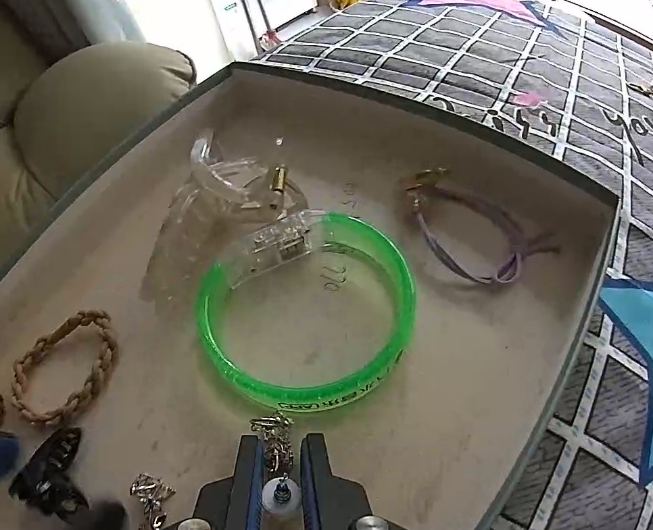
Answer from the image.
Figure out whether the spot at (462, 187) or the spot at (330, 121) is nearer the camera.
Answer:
The spot at (462, 187), by the look of it.
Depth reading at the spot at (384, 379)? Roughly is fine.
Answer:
About 13cm.
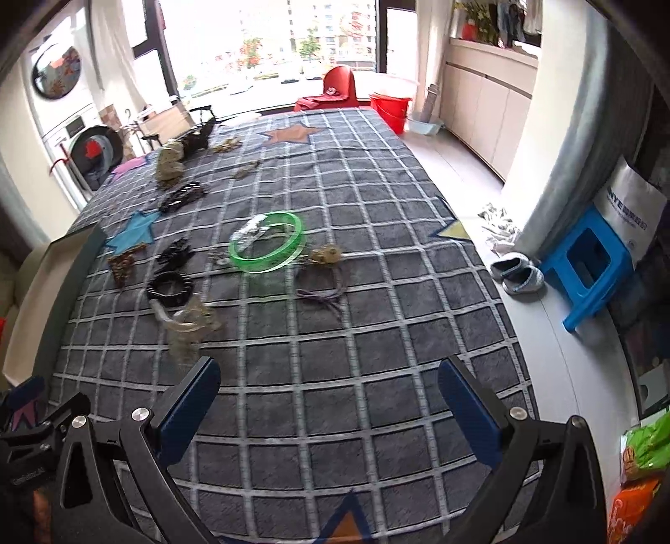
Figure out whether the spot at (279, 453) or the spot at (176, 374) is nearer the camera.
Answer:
The spot at (279, 453), by the look of it.
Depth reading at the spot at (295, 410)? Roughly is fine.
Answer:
About 16cm.
